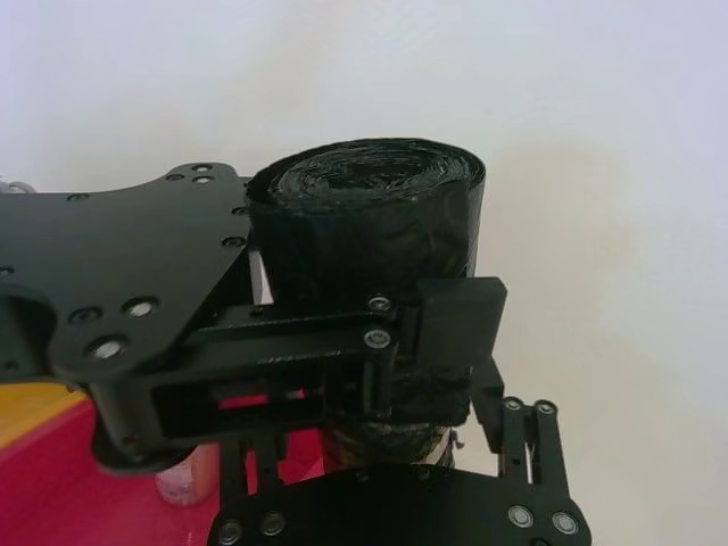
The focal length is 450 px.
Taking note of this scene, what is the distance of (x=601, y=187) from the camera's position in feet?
0.689

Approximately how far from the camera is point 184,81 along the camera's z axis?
0.313m

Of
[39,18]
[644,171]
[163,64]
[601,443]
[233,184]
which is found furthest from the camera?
[39,18]

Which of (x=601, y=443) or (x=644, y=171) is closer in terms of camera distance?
(x=644, y=171)

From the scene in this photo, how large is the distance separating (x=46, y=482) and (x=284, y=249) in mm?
343

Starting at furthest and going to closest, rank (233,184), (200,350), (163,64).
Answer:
(163,64) → (233,184) → (200,350)

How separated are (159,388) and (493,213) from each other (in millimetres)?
203

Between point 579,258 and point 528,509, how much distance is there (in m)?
0.156

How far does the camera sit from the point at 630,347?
0.228 m

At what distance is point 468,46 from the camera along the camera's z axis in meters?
0.216

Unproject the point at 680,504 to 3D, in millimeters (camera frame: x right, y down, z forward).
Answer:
(171, 126, 241)

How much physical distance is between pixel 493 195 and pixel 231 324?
0.624ft

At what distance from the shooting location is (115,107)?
0.358 m

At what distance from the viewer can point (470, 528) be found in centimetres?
9.6

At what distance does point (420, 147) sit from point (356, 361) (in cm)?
5.5

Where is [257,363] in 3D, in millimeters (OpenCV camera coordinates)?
(-17, 14, 71)

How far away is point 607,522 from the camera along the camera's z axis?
0.270 metres

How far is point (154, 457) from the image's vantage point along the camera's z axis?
75 mm

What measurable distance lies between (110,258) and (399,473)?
0.081 meters

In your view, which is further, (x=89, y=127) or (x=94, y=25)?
(x=89, y=127)

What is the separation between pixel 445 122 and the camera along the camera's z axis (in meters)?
0.235

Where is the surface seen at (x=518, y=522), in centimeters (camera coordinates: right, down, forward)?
(3.3, 5.5, 9.7)

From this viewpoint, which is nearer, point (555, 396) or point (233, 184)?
point (233, 184)
